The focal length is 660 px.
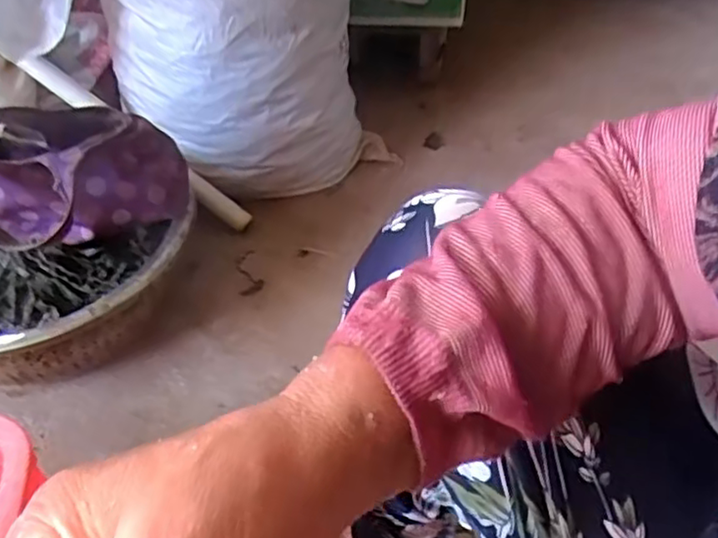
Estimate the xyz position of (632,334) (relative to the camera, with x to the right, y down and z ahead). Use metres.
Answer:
(0.108, 0.026, 0.263)

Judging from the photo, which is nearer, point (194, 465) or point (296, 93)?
point (194, 465)

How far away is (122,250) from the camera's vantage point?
85.9 cm

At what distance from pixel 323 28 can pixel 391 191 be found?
0.311 m

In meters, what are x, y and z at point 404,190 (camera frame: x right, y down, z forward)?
(0.079, -0.140, 1.170)

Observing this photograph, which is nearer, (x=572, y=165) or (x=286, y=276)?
(x=572, y=165)

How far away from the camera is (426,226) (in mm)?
338

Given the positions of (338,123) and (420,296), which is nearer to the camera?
(420,296)

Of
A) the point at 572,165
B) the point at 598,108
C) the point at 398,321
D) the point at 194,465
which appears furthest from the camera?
the point at 598,108

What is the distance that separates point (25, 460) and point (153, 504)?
29.5 cm

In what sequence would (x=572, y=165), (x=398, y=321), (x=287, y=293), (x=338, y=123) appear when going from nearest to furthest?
(x=398, y=321), (x=572, y=165), (x=287, y=293), (x=338, y=123)

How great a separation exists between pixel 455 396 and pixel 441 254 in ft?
0.180

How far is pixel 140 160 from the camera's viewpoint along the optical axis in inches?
30.92

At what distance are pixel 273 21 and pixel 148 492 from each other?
2.724 ft

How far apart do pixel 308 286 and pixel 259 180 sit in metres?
0.214

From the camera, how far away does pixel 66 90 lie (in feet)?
3.205

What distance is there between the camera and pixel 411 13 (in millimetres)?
1273

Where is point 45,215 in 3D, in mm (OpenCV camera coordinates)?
(-369, -63, 763)

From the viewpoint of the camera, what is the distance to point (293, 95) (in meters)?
0.965

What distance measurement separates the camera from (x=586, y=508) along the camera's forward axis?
0.326 m

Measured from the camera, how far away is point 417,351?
21.5cm

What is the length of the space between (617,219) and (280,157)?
2.719ft

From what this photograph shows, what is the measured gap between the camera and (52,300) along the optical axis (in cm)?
77.3
